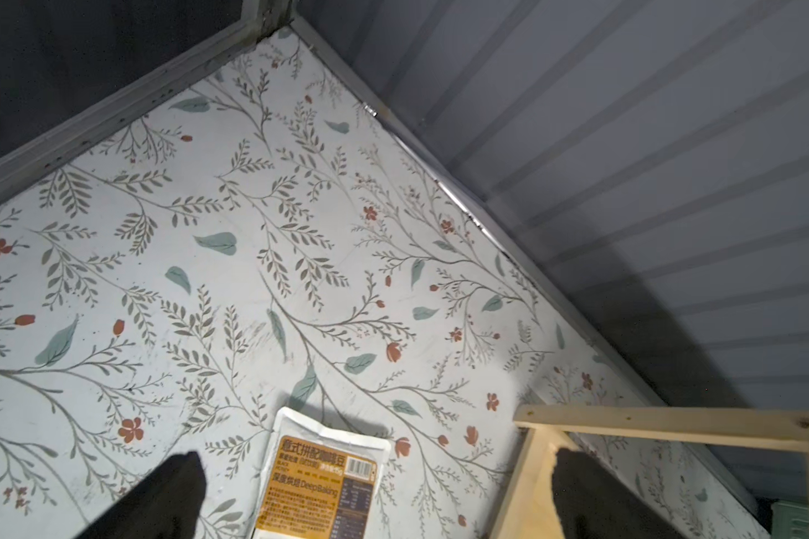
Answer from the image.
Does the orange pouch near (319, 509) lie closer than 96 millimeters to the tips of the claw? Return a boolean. False
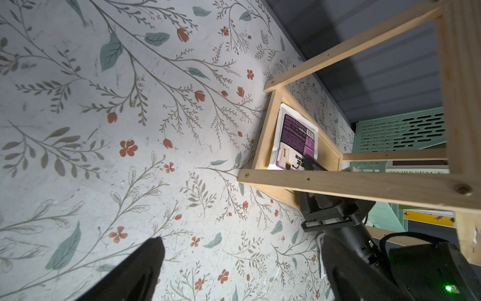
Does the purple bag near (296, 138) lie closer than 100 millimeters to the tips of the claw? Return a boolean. False
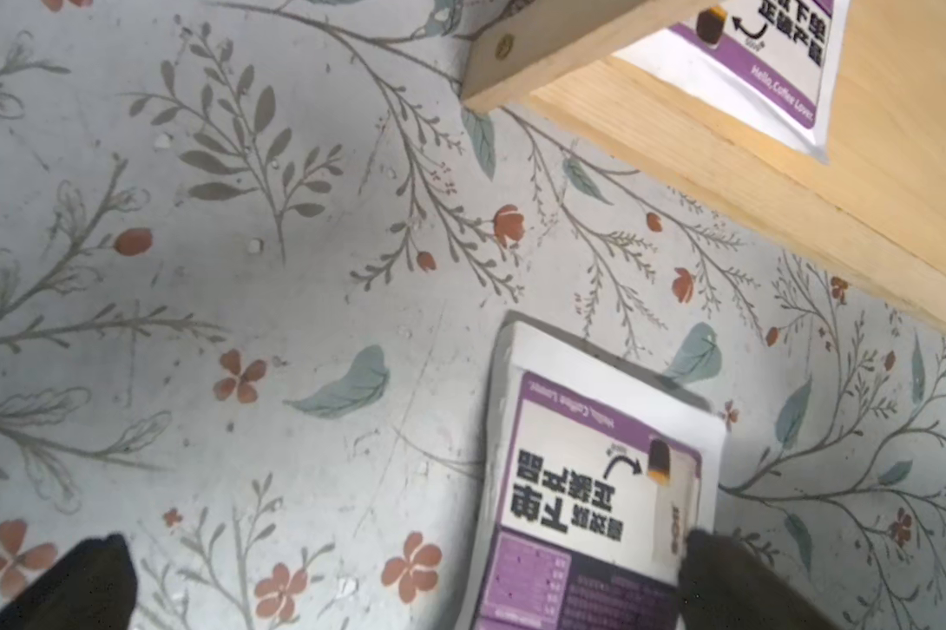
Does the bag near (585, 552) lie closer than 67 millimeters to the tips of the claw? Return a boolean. False
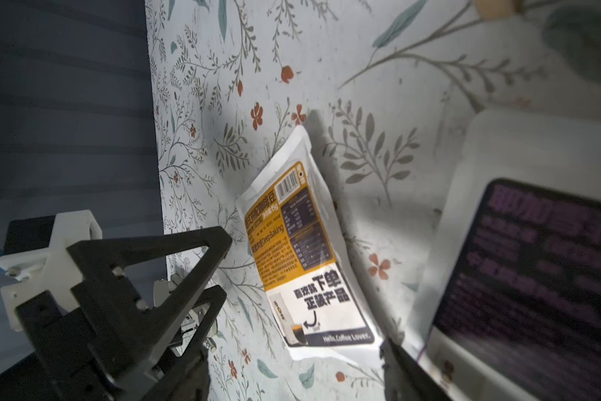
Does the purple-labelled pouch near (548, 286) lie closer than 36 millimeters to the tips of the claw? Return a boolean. False
